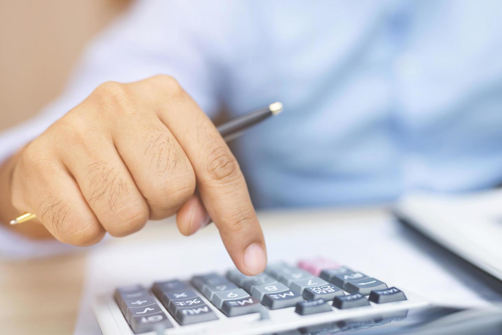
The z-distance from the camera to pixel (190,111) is 24.8cm.
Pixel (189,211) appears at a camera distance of 24.4cm.
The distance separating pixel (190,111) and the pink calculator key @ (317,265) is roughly 8.6cm.
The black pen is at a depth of 27.1cm.
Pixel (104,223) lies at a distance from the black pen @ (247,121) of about 8.4cm.
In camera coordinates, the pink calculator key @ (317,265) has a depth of 24.9cm.
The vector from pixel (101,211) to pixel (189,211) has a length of 3.8cm.
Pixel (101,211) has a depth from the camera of 22.3cm.
